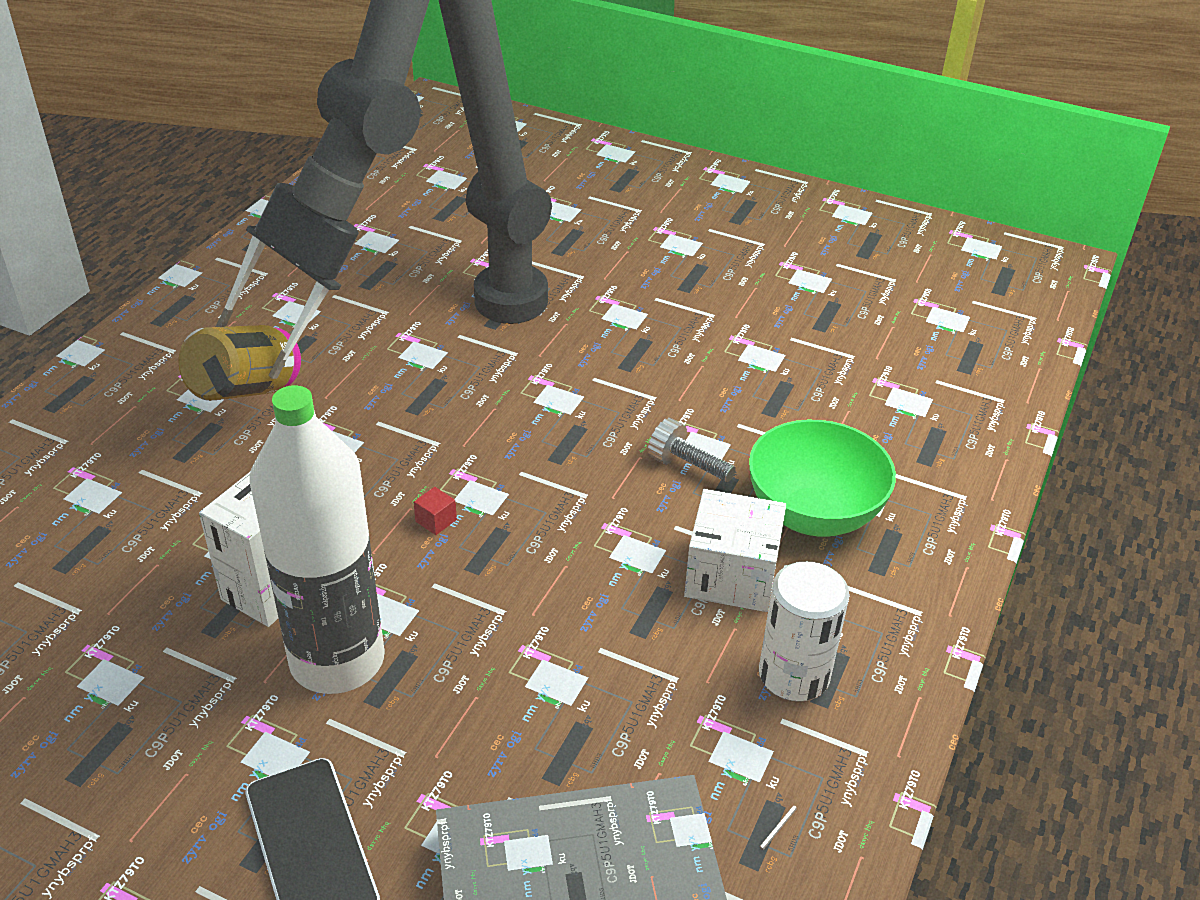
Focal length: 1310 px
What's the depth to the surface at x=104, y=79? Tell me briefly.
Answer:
Maybe 3.53 meters.
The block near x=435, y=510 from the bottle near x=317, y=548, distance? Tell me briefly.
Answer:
Approximately 0.27 meters.
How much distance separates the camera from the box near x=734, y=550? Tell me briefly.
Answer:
Roughly 1.23 meters.
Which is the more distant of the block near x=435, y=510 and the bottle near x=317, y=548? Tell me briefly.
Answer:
Probably the block.
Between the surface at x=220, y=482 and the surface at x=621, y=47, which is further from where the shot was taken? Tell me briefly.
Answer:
The surface at x=621, y=47.
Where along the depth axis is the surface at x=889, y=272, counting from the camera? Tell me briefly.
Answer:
The camera is 1.70 meters from the surface at x=889, y=272.
